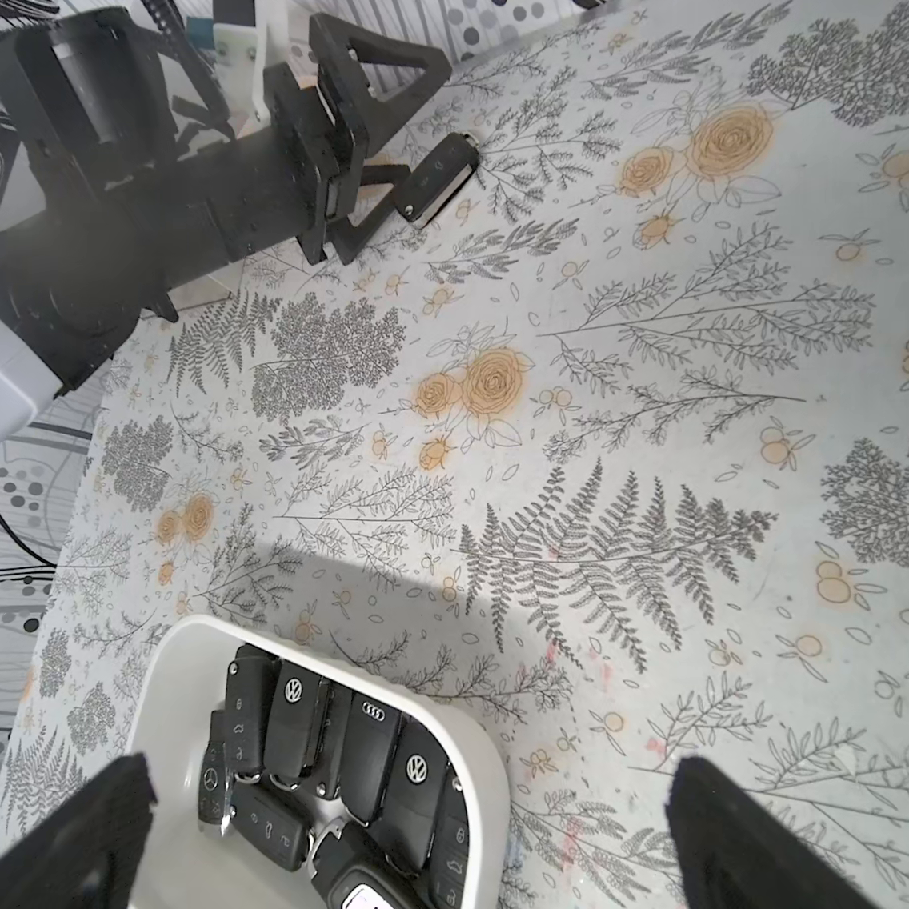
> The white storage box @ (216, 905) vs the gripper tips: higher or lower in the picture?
lower
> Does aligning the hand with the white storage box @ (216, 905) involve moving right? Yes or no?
no
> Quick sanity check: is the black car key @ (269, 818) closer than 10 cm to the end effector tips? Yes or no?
no
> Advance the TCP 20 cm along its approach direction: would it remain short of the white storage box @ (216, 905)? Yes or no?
no
